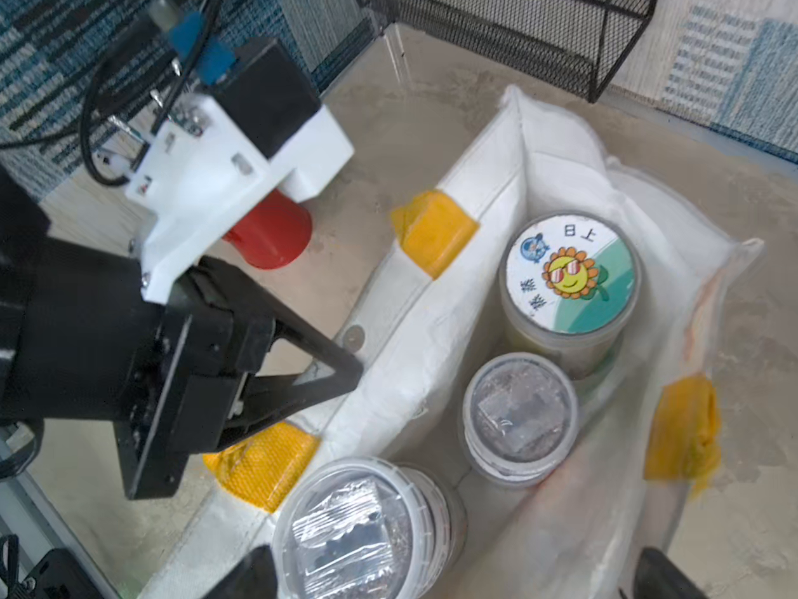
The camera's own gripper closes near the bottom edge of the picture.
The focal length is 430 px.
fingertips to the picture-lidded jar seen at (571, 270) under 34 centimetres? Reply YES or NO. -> YES.
